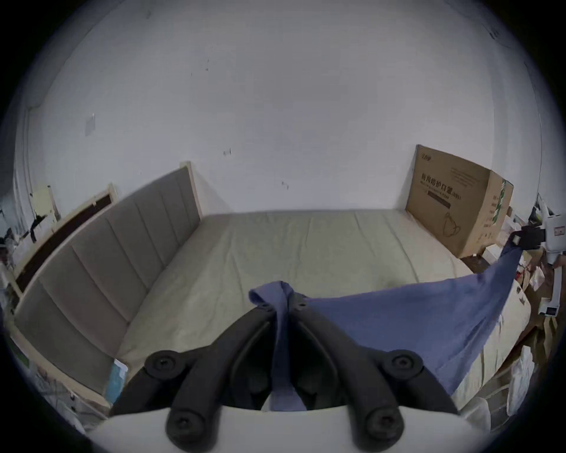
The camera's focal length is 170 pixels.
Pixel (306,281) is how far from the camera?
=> 56.0 cm or so.
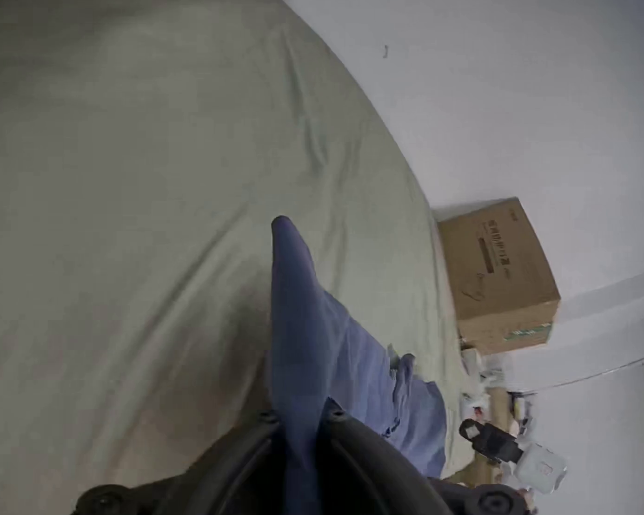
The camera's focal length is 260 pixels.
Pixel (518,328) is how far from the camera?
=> 100.2 cm or so.
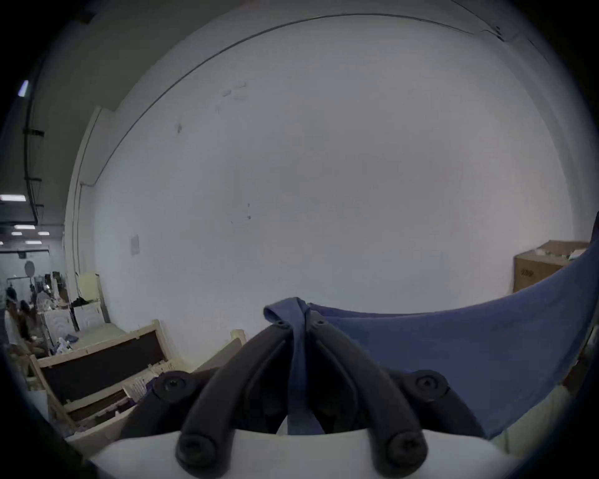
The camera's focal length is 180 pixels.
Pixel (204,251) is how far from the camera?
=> 87.8 cm or so.
